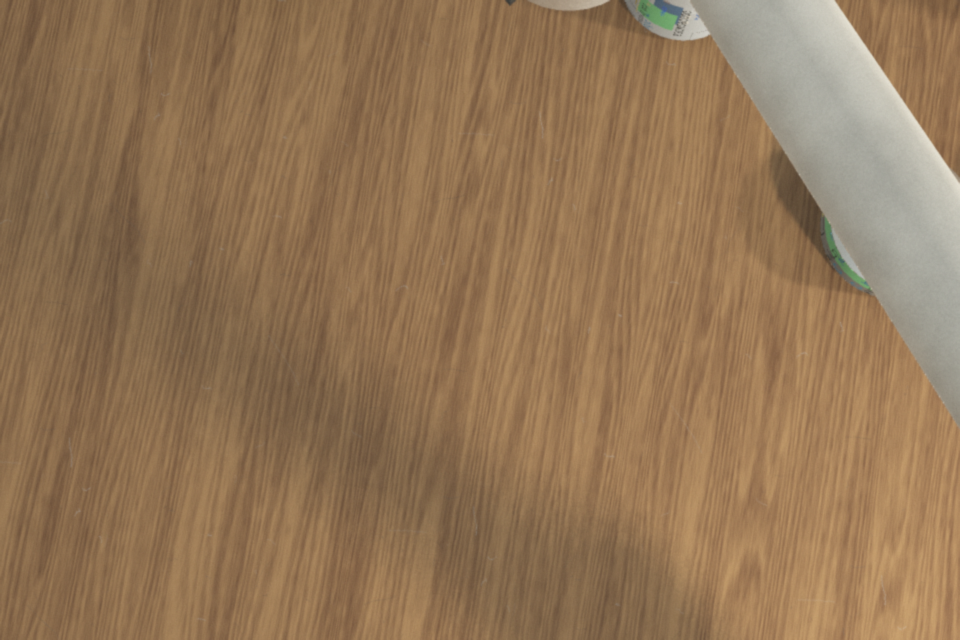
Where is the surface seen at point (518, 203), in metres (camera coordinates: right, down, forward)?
(0.023, -0.071, 0.927)

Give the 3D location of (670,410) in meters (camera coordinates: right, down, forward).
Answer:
(0.113, 0.054, 0.911)

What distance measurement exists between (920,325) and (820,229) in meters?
0.472

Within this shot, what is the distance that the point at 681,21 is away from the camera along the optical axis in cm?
90.0

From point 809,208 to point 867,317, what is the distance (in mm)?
74

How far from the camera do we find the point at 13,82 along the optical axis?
93.6cm

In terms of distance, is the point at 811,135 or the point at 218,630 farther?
the point at 218,630

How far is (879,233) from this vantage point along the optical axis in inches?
18.36

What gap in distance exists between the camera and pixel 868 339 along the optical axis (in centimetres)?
91.7

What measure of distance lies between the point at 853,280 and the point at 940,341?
461 millimetres

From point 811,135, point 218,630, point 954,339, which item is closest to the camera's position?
point 954,339

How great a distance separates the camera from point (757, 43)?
1.629ft

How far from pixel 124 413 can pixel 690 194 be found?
36.4 cm

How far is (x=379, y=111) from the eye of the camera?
3.064ft

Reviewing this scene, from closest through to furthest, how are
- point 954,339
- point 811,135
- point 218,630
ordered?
point 954,339 → point 811,135 → point 218,630

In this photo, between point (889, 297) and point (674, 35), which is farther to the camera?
point (674, 35)

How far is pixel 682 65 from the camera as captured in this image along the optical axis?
93.8 cm

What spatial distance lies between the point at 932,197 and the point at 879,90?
0.042 m

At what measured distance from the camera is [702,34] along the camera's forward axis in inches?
36.52

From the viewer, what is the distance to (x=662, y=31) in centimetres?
92.6

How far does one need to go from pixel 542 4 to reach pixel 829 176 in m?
0.293

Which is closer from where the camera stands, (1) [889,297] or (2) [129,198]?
(1) [889,297]

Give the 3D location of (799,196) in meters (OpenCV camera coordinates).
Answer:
(0.194, -0.075, 0.928)
